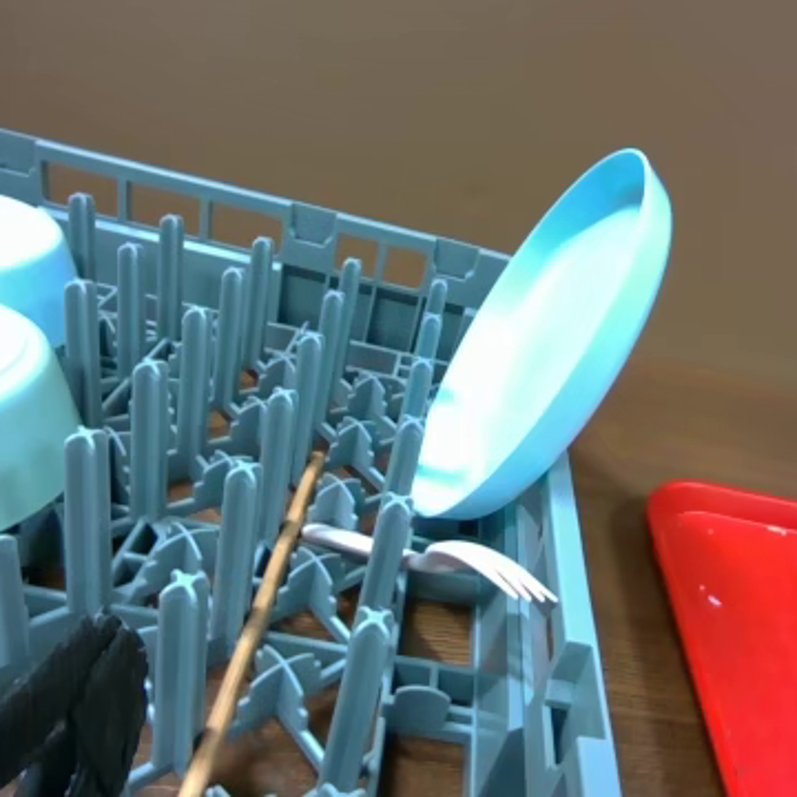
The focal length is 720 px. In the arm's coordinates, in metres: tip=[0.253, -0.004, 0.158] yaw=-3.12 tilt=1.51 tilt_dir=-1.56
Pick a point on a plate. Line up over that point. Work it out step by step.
Plate: pixel (545, 333)
Spot straight below the gripper: below the image
Offset right in the image ≈ 0.042 m
Offset up in the image ≈ 0.260 m
Image right, in the arm's axes = (cos(yaw), sin(yaw)) = (cos(-3.12), sin(-3.12)) = (-1.000, -0.022)
Image up, in the arm's axes = (-sin(yaw), cos(yaw)) = (0.022, -1.000)
Move = offset right × image right + offset up × image up = 0.042 × (-1.000, -0.022) + 0.260 × (0.022, -1.000) = (-0.036, -0.261) m
Target = tip + move = (0.253, -0.004) + (-0.036, -0.261) = (0.217, -0.265) m
Distance to move = √((-0.036)² + (-0.261)²) = 0.263 m
Lined up before the move (within 0.02 m)? 0.263 ≥ 0.02, so no
